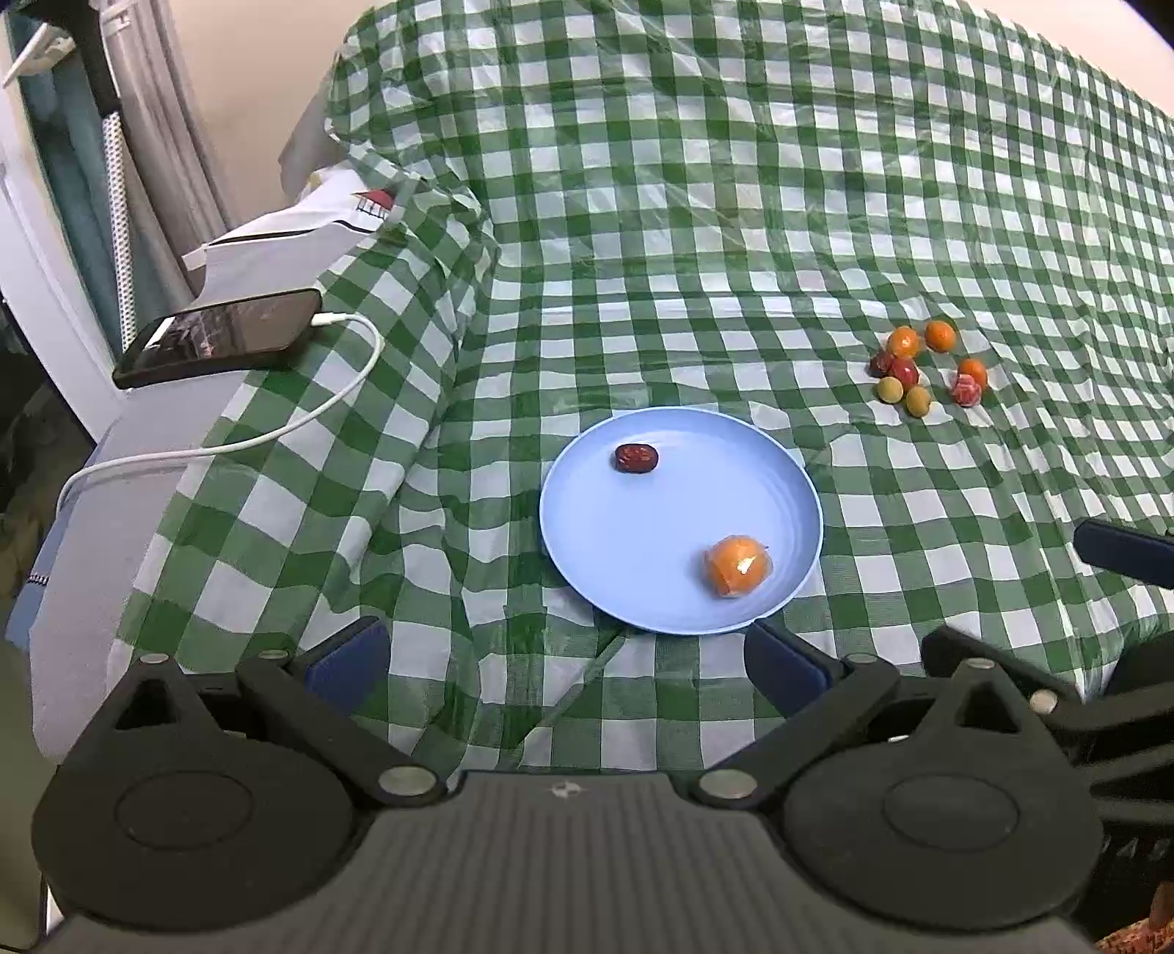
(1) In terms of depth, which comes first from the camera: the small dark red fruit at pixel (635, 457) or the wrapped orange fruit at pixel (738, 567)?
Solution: the wrapped orange fruit
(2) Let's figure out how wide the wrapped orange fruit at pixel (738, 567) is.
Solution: 4.1 centimeters
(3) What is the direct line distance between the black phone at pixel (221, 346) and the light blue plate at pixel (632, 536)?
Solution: 30.8 centimeters
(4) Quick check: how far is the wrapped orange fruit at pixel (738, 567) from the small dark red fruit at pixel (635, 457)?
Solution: 12.3 centimeters
